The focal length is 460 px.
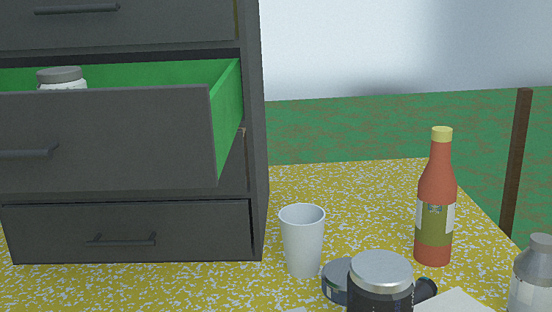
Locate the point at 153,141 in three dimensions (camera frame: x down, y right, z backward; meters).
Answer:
(-0.015, -0.124, -0.459)

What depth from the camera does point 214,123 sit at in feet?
1.592

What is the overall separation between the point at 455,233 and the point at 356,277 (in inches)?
15.48

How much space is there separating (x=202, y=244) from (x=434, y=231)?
38.2 centimetres

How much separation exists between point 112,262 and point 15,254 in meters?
0.169

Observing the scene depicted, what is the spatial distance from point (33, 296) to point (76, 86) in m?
0.359

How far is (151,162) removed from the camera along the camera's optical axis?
46.8 cm

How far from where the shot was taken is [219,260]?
79.9 cm

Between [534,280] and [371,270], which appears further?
[534,280]

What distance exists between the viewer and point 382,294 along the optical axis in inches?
20.71

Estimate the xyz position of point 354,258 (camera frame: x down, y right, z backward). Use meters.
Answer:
(0.128, 0.098, -0.570)

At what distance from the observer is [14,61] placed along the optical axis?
0.816 m

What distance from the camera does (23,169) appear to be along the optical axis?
0.476 m

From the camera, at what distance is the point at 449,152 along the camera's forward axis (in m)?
0.704

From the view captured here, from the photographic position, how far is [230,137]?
1.941 ft

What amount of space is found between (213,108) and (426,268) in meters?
0.479

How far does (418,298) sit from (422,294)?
0.038 ft

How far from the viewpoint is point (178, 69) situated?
714mm

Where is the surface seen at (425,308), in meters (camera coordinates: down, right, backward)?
(0.202, 0.197, -0.609)
